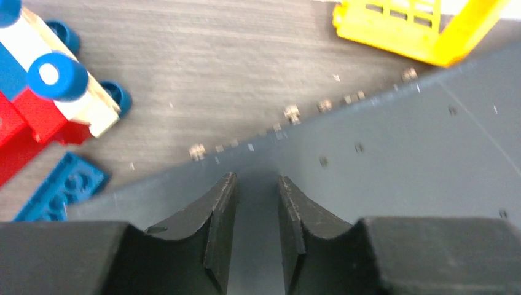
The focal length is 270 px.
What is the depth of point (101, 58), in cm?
20.5
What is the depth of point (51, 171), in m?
0.175
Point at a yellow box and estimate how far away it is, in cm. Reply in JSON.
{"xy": [405, 25], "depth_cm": 21.7}
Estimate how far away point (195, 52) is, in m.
0.210
